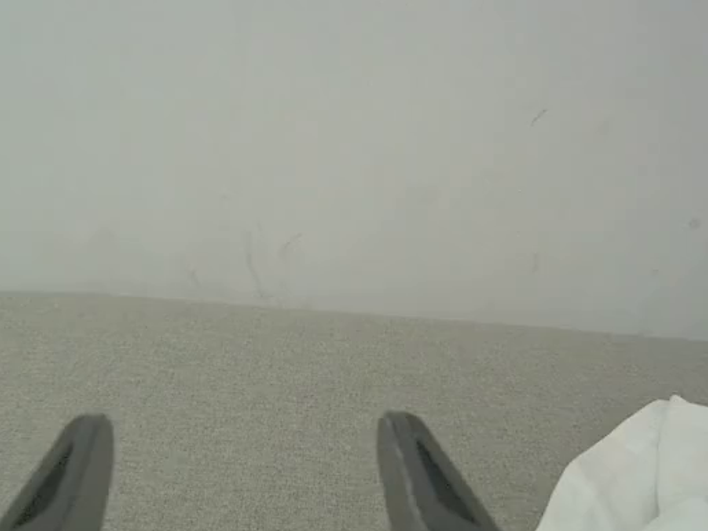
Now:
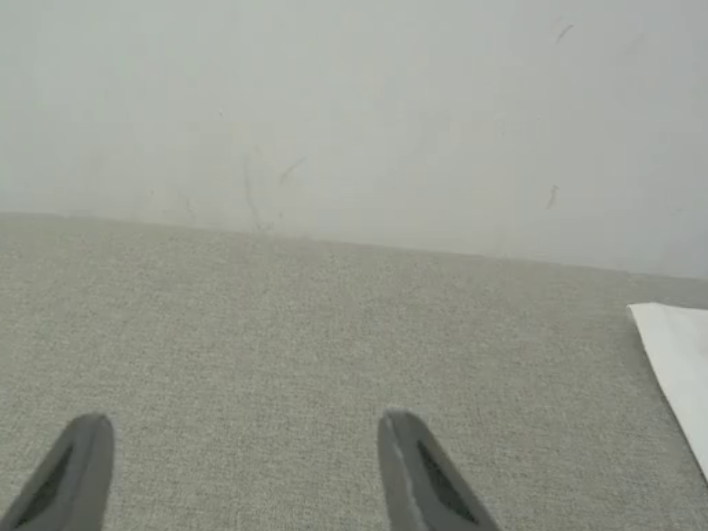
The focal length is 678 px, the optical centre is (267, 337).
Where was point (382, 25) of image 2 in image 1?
[372, 112]
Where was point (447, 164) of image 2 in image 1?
[437, 235]
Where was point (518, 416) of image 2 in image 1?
[507, 481]
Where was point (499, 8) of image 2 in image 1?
[479, 95]
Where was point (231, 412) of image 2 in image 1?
[245, 484]
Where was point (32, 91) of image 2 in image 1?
[49, 177]
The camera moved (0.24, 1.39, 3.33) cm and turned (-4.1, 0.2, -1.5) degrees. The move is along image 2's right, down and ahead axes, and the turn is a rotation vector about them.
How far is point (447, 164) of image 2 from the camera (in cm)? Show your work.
Match in image 1: (437, 235)
Lens distortion: small
With the camera's turn undone = (437, 235) rotated by (4.1, -0.2, 1.5) degrees = (440, 189)
Parallax in y = 189 − 164 = 25 px
Pixels from centre = 189 − 337 = -148 px
Depth = (focal length × move down − pixels from centre × move ahead) / parallax = (678 × 1.39 − (-148) × 3.33) / 25 = (942.42 − (-492.84)) / 25 = 1435.26 / 25 = 57.4 cm
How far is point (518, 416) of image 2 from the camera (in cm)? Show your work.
Match in image 1: (507, 481)
Lens distortion: small
With the camera's turn undone = (507, 481) rotated by (4.1, -0.2, 1.5) degrees = (498, 437)
Parallax in y = 437 − 416 = 21 px
Pixels from centre = 437 − 337 = 100 px
Depth = (focal length × move down − pixels from centre × move ahead) / parallax = (678 × 1.39 − 100 × 3.33) / 21 = (942.42 − 333) / 21 = 609.42 / 21 = 29.0 cm
